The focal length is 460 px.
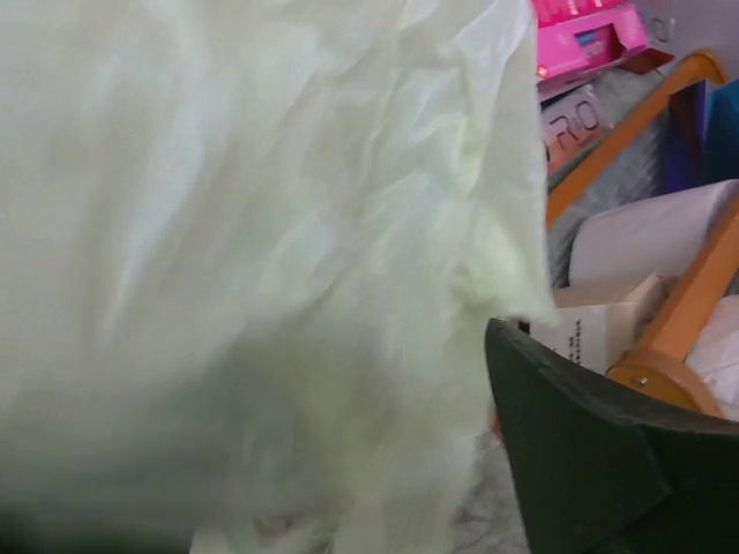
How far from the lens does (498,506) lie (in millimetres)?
342

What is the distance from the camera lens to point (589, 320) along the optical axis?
0.879 feet

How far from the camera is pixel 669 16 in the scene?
1.563 feet

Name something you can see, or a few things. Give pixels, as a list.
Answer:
- bag (267, 253)

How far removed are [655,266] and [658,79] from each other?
33.3 cm

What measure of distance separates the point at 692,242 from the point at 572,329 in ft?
0.31

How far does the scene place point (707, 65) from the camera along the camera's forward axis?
50.9 centimetres

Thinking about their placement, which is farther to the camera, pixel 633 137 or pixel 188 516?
pixel 633 137

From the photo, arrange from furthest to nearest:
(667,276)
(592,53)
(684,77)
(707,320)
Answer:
(684,77), (592,53), (667,276), (707,320)

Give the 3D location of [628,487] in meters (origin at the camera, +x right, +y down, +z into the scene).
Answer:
(0.035, 0.030, 0.063)

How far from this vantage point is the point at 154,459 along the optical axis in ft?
0.30

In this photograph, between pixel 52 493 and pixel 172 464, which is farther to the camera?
pixel 172 464

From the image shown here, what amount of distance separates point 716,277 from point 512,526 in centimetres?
23.4

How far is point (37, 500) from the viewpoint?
2.52 inches

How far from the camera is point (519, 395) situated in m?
0.11

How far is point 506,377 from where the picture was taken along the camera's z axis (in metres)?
0.12

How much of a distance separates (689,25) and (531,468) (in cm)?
57.7

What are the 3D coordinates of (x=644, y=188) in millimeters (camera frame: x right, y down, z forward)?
(278, -90, 470)
